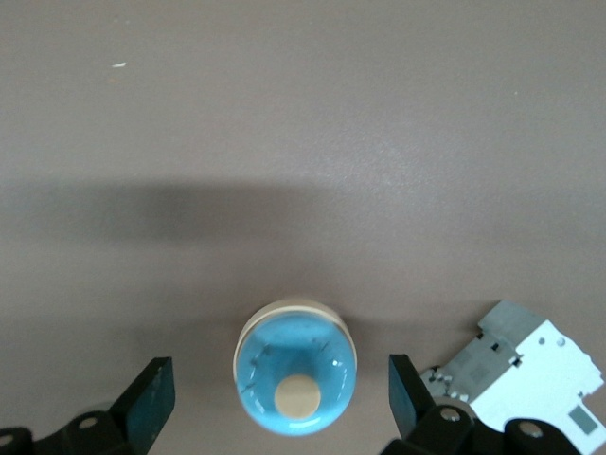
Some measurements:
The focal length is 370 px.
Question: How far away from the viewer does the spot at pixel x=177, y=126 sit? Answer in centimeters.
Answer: About 18.4 cm.

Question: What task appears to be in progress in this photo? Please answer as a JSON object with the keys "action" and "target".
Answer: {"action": "apparently approaching to grasp", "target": "round blue object with a beige rim"}

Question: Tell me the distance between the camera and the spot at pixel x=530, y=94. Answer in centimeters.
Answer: About 18.9 cm.

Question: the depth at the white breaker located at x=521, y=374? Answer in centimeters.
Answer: About 16.7 cm.

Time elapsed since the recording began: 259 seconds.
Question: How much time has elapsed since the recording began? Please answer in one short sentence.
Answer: The elapsed time is 259 seconds.

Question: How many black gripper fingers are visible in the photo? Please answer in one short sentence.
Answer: Two black gripper fingers are visible.

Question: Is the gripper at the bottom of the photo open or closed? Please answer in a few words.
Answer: It is open.

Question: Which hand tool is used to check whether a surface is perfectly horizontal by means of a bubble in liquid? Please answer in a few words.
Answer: A spirit level.

